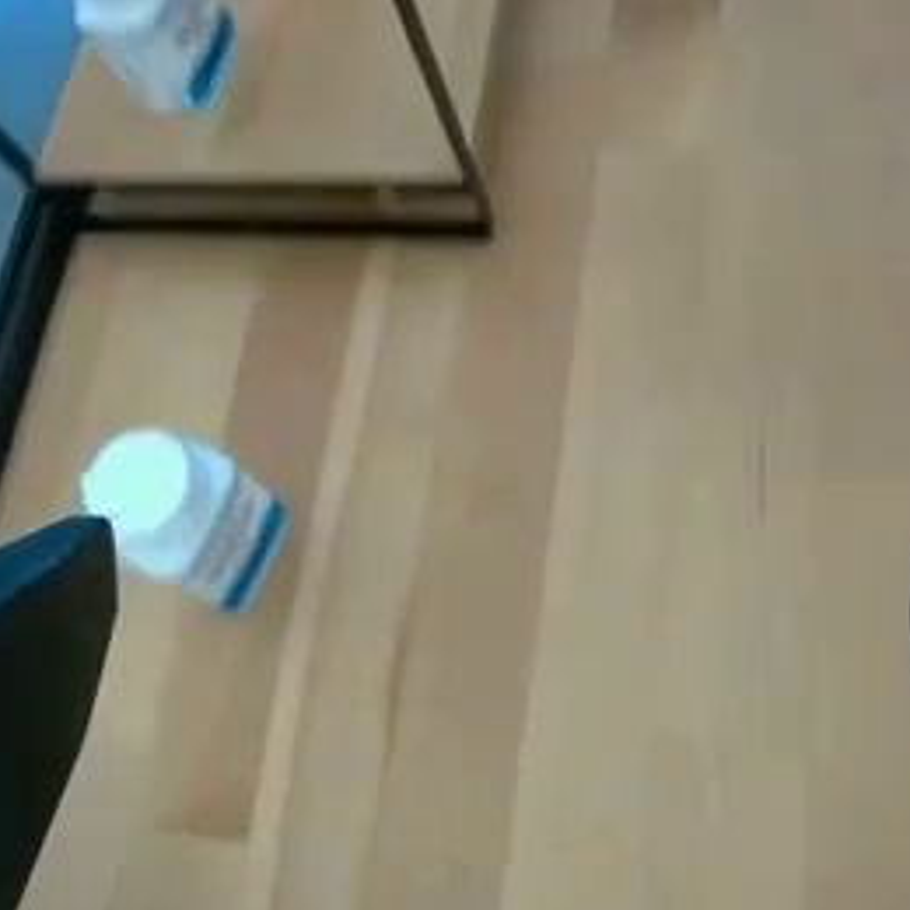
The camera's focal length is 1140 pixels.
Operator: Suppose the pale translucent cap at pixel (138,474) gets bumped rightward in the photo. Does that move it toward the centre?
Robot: yes
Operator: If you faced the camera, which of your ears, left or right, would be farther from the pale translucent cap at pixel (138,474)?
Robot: left
